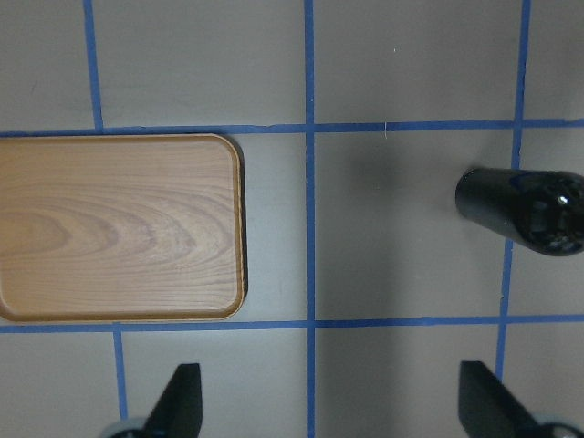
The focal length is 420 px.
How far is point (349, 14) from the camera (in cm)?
46.8
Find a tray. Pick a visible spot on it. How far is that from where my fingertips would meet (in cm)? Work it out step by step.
Where the fingertips would meet: at (327, 372), depth ≈ 16.0 cm
Tray: at (122, 227), depth ≈ 50.5 cm
Ahead = object depth - fingertip depth = 50.5 - 16.0 = 34.5 cm
Right of the fingertips ≈ -21.9 cm
Down from the fingertips ≈ -4.7 cm
Total distance = sqrt(ahead^2 + right^2 + down^2) = sqrt(34.5^2 + (-21.9)^2 + (-4.7)^2) = 41.1 cm
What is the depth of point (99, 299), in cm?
52.0
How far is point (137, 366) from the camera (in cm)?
53.7
